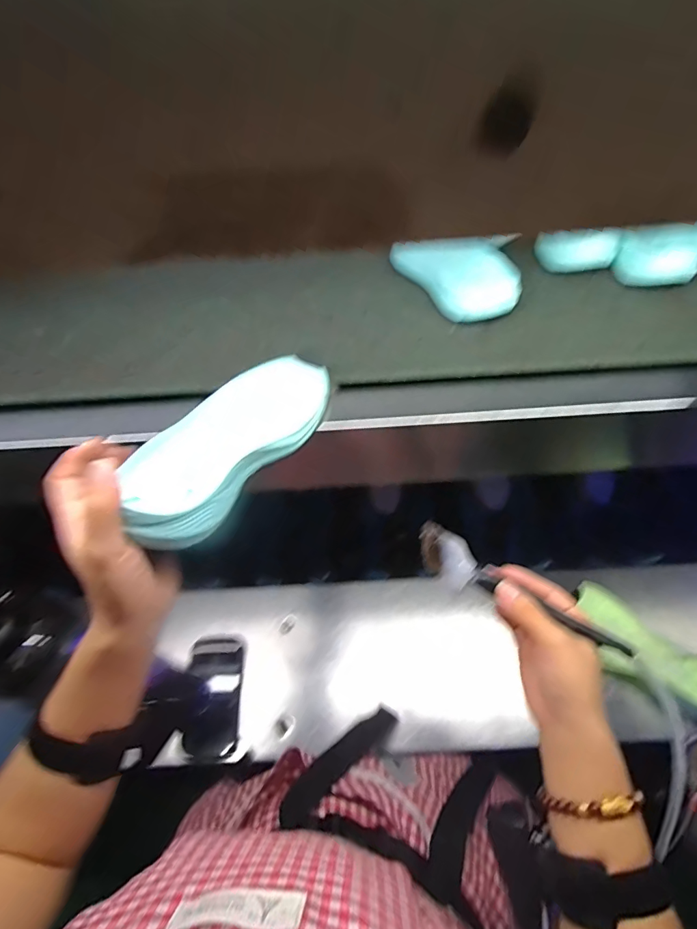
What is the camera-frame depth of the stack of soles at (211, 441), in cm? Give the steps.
Edges: (128, 536), (323, 366)
Physical span across the line of sight ≈ 19.9 cm
Apparent span = √((323 − 128)² + (536 − 366)²) = 259 px
Focal length ≈ 460 px
Distance from the camera = focal length × physical span ÷ apparent span = 460 × 19.9 ÷ 259 = 35.3 cm
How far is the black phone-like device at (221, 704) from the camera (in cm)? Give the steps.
Edges: (218, 636), (207, 764)
Physical span across the line of sight ≈ 18.7 cm
Apparent span = √((218 − 207)² + (764 − 636)²) = 128 px
Distance from the camera = focal length × physical span ÷ apparent span = 460 × 18.7 ÷ 128 = 67.2 cm
